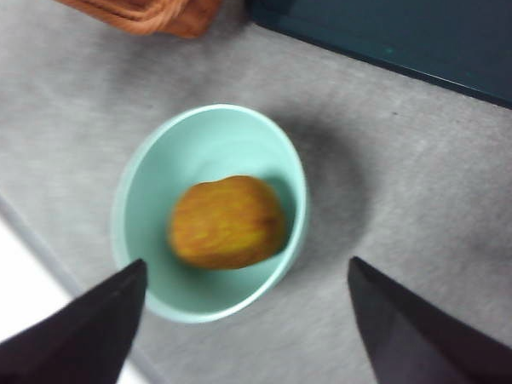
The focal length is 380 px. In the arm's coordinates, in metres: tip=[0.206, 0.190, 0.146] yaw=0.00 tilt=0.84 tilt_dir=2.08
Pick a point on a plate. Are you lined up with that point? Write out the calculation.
Plate: at (393, 19)
Spot straight below the gripper: (344, 289)
Error right in the image: about 0.046 m
Error up in the image: about 0.166 m
Image right, in the arm's axes = (cos(yaw), sin(yaw)) = (cos(0.00), sin(0.00)) = (1.000, 0.000)
Image up, in the arm's axes = (-sin(yaw), cos(yaw)) = (0.000, 1.000)
Move = error right * image right + error up * image up = 0.046 * (1.000, 0.000) + 0.166 * (0.000, 1.000) = (0.046, 0.166) m
Target = tip + move = (0.206, 0.190) + (0.046, 0.166) = (0.252, 0.356) m
Length of the move = sqrt(0.046^2 + 0.166^2) = 0.172 m
Lined up (within 0.02 m)? 0.172 >= 0.02, so no
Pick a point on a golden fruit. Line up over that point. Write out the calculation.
Golden fruit: at (227, 222)
Spot straight below the gripper: (344, 289)
Error right in the image: about -0.051 m
Error up in the image: about 0.035 m
Image right, in the arm's axes = (cos(yaw), sin(yaw)) = (cos(0.00), sin(0.00)) = (1.000, 0.000)
Image up, in the arm's axes = (-sin(yaw), cos(yaw)) = (0.000, 1.000)
Move = error right * image right + error up * image up = -0.051 * (1.000, 0.000) + 0.035 * (0.000, 1.000) = (-0.051, 0.035) m
Target = tip + move = (0.206, 0.190) + (-0.051, 0.035) = (0.155, 0.225) m
Length of the move = sqrt((-0.051)^2 + 0.035^2) = 0.062 m
Lined up before moving (within 0.02 m)? 0.062 >= 0.02, so no
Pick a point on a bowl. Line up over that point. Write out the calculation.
Bowl: at (205, 146)
Spot straight below the gripper: (344, 289)
Error right in the image: about -0.079 m
Error up in the image: about 0.094 m
Image right, in the arm's axes = (cos(yaw), sin(yaw)) = (cos(0.00), sin(0.00)) = (1.000, 0.000)
Image up, in the arm's axes = (-sin(yaw), cos(yaw)) = (0.000, 1.000)
Move = error right * image right + error up * image up = -0.079 * (1.000, 0.000) + 0.094 * (0.000, 1.000) = (-0.079, 0.094) m
Target = tip + move = (0.206, 0.190) + (-0.079, 0.094) = (0.127, 0.284) m
Length of the move = sqrt((-0.079)^2 + 0.094^2) = 0.123 m
Lined up before moving (within 0.02 m)? 0.123 >= 0.02, so no
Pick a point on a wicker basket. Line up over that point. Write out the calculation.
Wicker basket: at (137, 1)
Spot straight below the gripper: (344, 289)
Error right in the image: about -0.162 m
Error up in the image: about 0.255 m
Image right, in the arm's axes = (cos(yaw), sin(yaw)) = (cos(0.00), sin(0.00)) = (1.000, 0.000)
Image up, in the arm's axes = (-sin(yaw), cos(yaw)) = (0.000, 1.000)
Move = error right * image right + error up * image up = -0.162 * (1.000, 0.000) + 0.255 * (0.000, 1.000) = (-0.162, 0.255) m
Target = tip + move = (0.206, 0.190) + (-0.162, 0.255) = (0.044, 0.445) m
Length of the move = sqrt((-0.162)^2 + 0.255^2) = 0.302 m
Lined up before moving (within 0.02 m)? 0.302 >= 0.02, so no
